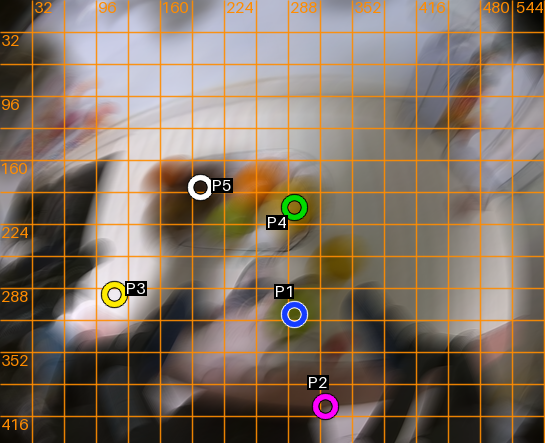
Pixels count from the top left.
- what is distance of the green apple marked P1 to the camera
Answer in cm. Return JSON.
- {"estimate_cm": 22.7}
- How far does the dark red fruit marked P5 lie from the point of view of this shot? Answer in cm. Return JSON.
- {"estimate_cm": 27.3}
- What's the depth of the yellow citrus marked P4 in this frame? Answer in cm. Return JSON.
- {"estimate_cm": 24.1}
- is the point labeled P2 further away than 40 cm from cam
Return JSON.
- {"estimate": false}
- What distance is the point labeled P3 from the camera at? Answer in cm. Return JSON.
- {"estimate_cm": 31.8}
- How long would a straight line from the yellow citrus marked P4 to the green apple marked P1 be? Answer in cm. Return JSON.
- {"estimate_cm": 12.2}
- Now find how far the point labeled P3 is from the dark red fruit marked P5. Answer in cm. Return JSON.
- {"estimate_cm": 28.4}
